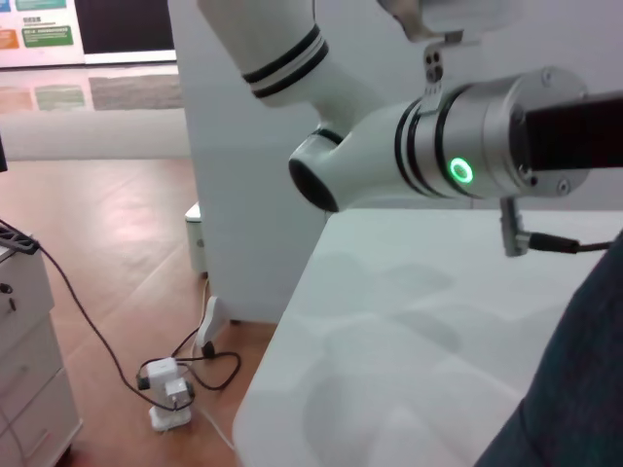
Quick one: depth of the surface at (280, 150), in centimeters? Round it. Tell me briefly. From where the picture was taken, the surface at (280, 150) is about 151cm away.
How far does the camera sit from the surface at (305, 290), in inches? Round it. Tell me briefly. The distance between the lens and the surface at (305, 290) is 21in.
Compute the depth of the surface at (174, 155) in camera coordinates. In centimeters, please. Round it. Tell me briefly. The surface at (174, 155) lies at roughly 446cm from the camera.
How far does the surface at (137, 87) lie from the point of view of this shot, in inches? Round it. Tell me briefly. The surface at (137, 87) is at a depth of 207in.
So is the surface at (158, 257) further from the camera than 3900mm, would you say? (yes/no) no
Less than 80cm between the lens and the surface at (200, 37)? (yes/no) no
